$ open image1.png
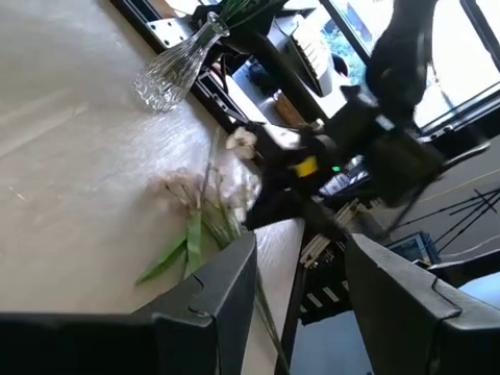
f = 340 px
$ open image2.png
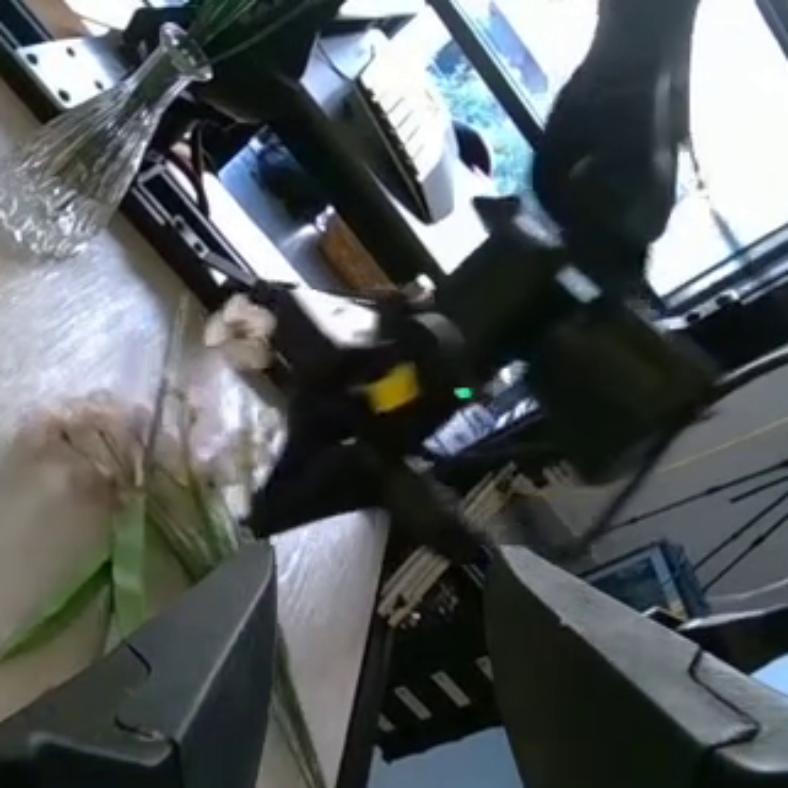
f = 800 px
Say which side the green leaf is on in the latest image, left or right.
Left.

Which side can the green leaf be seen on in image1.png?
Left.

